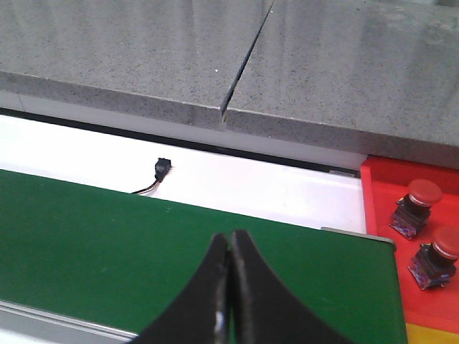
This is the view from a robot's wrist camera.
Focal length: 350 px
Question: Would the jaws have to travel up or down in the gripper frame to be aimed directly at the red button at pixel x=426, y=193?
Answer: down

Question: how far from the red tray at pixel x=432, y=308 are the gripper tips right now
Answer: about 38.1 centimetres

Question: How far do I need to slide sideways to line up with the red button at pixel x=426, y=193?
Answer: right 23.2 centimetres

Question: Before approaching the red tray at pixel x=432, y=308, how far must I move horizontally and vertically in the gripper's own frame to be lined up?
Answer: right 22.4 centimetres; down 21.8 centimetres

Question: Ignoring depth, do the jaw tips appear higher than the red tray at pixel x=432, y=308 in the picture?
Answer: yes

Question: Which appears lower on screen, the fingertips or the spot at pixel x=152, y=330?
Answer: the spot at pixel x=152, y=330

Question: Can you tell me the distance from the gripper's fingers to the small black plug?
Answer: about 43.1 centimetres

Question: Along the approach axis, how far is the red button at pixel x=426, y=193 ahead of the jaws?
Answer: about 28.9 centimetres

